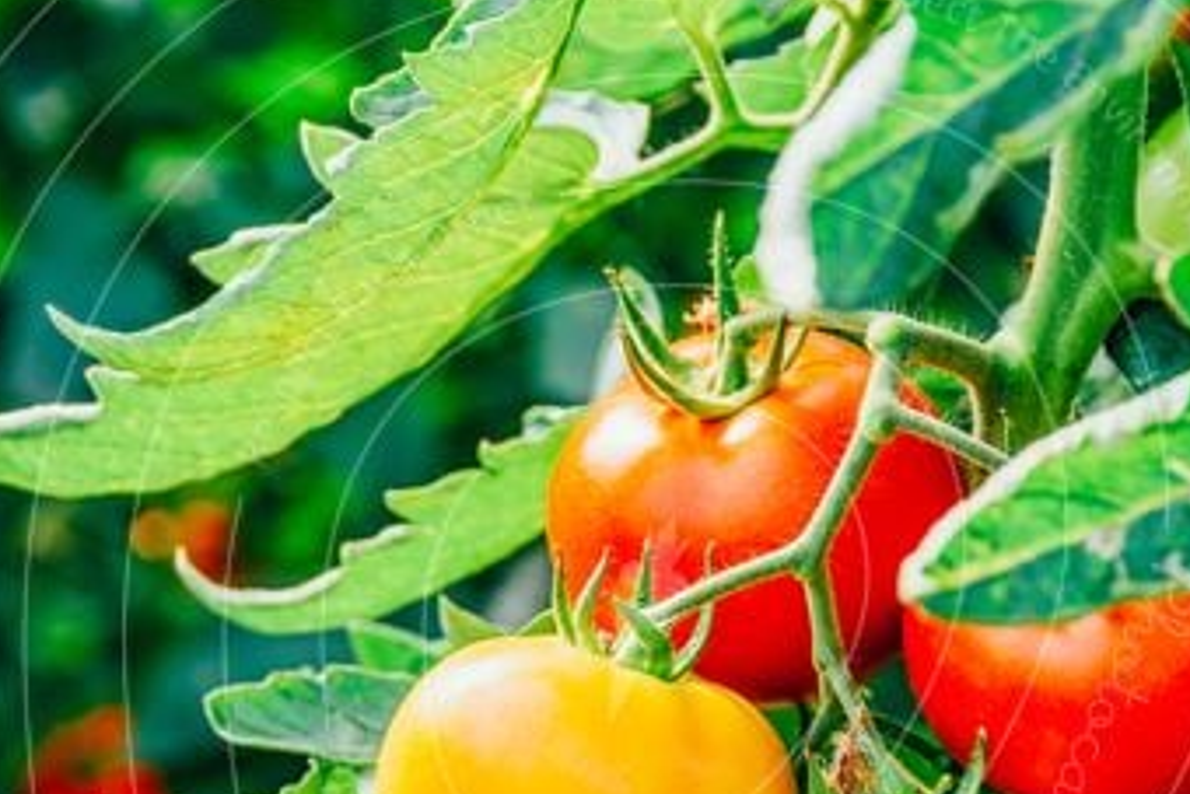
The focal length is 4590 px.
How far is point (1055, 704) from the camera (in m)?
0.78
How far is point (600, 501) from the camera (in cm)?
81.2
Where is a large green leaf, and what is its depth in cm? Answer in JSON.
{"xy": [344, 260], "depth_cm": 74.7}
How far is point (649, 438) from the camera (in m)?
0.81
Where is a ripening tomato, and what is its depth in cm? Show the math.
Pixel: (747, 512)
Edge pixels: (547, 487), (925, 529)
Size in pixels = sqrt((925 - 547)**2 + (529 - 487)**2) = 380 px
Real size ~ 6.7 cm
Depth = focal length * real size / size in pixels = 4590 * 6.7 / 380 = 80.9 cm
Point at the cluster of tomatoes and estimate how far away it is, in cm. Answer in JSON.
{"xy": [712, 785], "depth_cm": 77.1}
